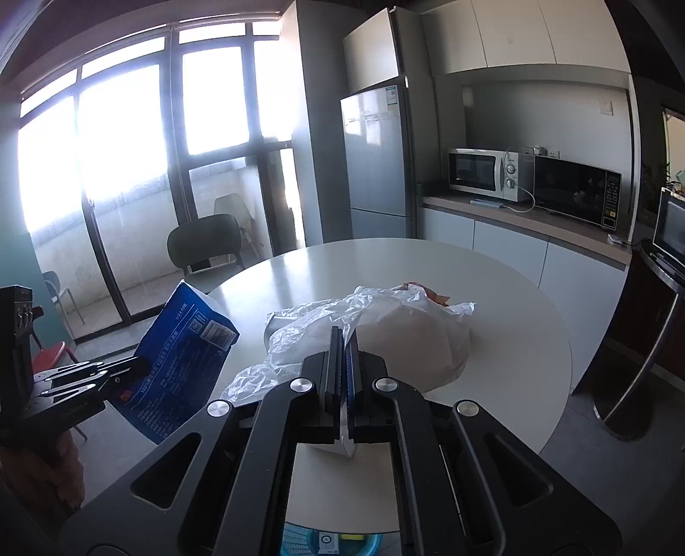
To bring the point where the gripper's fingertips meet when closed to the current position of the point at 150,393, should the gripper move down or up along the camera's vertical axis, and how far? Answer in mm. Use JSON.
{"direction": "down", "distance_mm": 70}

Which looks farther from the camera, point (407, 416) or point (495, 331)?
point (495, 331)

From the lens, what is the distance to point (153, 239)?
186.0 centimetres

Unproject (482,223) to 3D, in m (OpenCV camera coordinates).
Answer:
(0.671, -0.221, 1.099)

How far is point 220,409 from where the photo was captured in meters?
0.064

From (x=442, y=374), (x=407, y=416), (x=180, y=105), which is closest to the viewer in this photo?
(x=407, y=416)

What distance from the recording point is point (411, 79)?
3.746ft

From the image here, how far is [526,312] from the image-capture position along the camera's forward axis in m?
0.403

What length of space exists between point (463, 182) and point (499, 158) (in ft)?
0.936

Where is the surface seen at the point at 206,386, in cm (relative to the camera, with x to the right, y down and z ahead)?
(-12.4, 10.8, 20.6)

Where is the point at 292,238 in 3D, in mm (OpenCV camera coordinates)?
(-436, -296, 2396)

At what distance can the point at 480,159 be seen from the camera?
1125 millimetres

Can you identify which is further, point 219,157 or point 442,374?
point 219,157

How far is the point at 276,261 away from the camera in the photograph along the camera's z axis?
0.763 metres

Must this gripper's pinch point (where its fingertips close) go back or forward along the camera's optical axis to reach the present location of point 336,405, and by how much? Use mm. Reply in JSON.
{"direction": "back", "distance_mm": 55}

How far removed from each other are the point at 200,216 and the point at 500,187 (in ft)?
7.370

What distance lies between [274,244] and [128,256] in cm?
139.1

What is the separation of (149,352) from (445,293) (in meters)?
0.503

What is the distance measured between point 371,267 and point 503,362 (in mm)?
406

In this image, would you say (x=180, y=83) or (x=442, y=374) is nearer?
(x=442, y=374)

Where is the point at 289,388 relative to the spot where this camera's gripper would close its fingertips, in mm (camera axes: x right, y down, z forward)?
(-17, 0, -53)

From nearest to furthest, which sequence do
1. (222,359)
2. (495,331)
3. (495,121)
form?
(222,359) < (495,331) < (495,121)

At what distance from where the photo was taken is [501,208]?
103.5 cm

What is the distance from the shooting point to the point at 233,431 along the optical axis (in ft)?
0.200

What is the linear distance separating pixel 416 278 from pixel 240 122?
199.0 cm

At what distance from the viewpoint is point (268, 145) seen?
1972 millimetres

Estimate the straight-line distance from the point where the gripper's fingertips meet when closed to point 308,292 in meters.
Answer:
0.449
